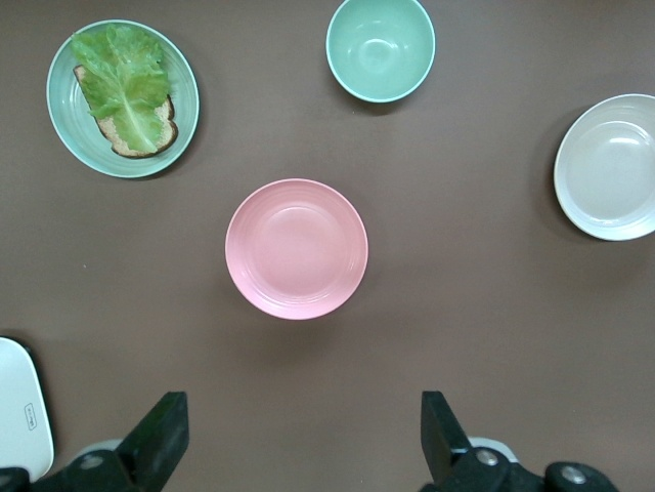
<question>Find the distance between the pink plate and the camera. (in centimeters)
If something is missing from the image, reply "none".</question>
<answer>~57.0 cm</answer>
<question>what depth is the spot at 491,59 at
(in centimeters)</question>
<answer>~53.4 cm</answer>
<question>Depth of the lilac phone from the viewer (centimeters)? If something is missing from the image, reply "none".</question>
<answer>none</answer>
